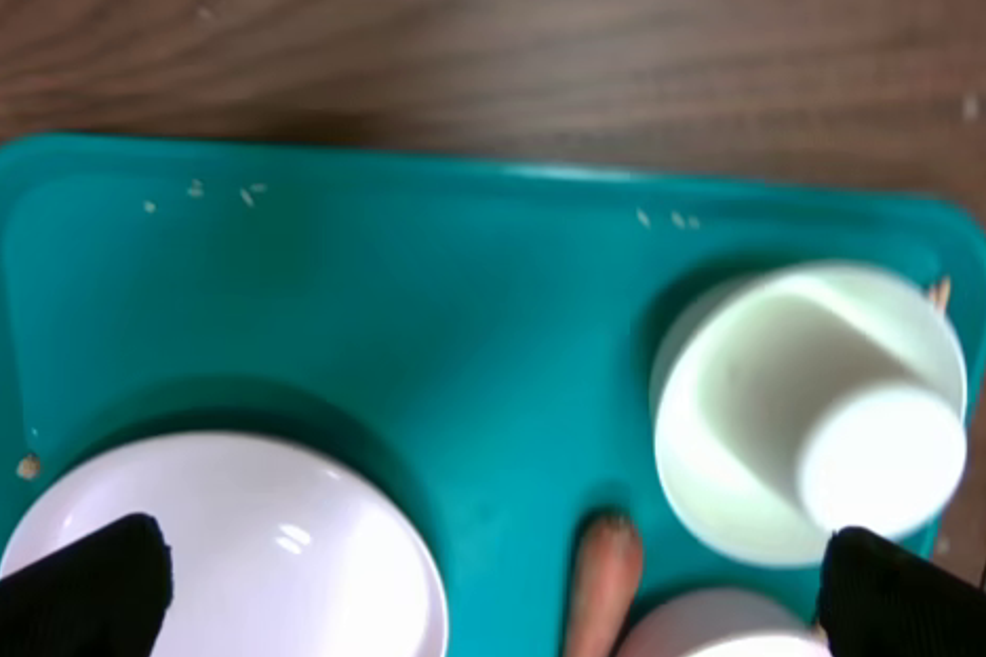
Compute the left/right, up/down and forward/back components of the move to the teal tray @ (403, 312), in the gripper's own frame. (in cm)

left: 3.8 centimetres, down: 5.0 centimetres, forward: 17.8 centimetres

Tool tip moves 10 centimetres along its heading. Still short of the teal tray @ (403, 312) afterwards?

yep

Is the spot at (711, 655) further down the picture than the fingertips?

yep

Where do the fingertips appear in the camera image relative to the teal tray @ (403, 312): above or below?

below

